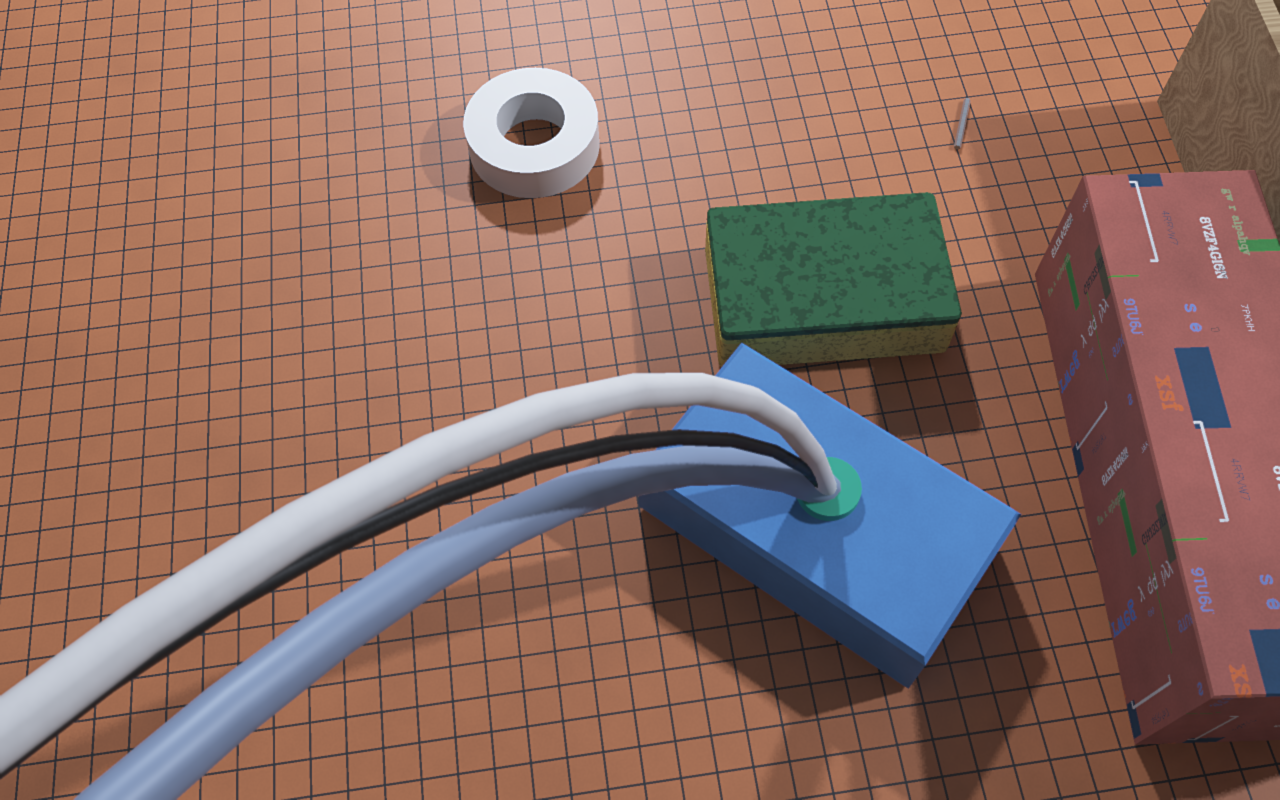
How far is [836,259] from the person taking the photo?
50.9 cm

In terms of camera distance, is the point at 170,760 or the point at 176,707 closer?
the point at 170,760

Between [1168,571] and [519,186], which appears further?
[519,186]

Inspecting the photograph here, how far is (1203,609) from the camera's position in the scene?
39.5 centimetres

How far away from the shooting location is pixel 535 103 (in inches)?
22.70

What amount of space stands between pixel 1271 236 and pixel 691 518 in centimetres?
24.6

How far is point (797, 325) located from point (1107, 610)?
6.43 inches

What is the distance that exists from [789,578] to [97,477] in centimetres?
28.8

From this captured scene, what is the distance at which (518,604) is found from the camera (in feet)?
1.557

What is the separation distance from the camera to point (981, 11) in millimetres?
614

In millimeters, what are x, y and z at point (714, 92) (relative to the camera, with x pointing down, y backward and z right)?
(-150, -592, 36)

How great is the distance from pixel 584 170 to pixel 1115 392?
25.6 cm

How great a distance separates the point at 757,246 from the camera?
0.513m

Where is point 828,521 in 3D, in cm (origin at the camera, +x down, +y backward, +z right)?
(4.5, -44.9, 7.0)

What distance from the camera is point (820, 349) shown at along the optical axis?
1.674 ft

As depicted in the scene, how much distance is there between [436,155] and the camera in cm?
57.8

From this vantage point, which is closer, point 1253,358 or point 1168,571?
point 1168,571
